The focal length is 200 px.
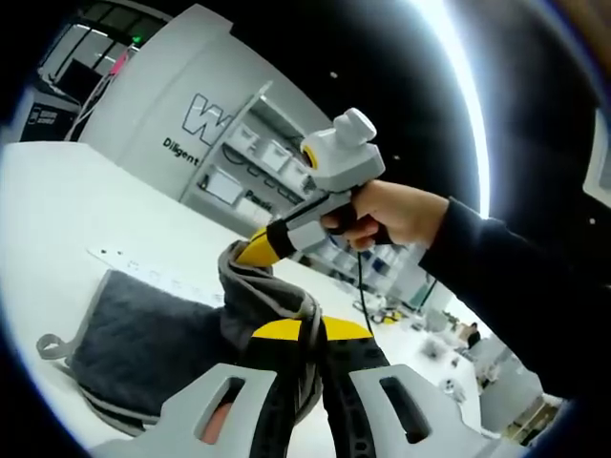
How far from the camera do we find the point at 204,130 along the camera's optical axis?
2015 mm

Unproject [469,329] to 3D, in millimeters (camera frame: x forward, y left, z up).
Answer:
(2366, -2808, -1777)

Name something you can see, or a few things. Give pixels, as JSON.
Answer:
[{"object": "dark sleeve", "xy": [516, 286]}, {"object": "white table", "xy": [67, 209]}, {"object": "dark grey towel", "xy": [143, 343]}]

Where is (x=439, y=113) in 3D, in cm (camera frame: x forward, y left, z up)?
(173.2, -154.3, 135.8)

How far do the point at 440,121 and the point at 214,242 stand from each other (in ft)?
8.706

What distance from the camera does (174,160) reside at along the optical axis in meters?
1.932

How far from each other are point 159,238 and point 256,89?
2.573m

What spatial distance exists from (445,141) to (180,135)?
335.5 cm

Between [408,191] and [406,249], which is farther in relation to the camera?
[406,249]

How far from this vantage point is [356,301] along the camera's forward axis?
1004mm

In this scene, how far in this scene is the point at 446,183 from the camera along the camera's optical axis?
2835mm

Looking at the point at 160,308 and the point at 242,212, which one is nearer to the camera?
the point at 160,308

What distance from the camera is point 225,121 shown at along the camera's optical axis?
6.939ft

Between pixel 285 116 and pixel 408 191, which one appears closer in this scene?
pixel 408 191

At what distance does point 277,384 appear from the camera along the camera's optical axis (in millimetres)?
51

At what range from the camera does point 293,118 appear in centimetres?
257.7

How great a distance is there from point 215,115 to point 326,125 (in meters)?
1.680

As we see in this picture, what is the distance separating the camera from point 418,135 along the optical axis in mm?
2310
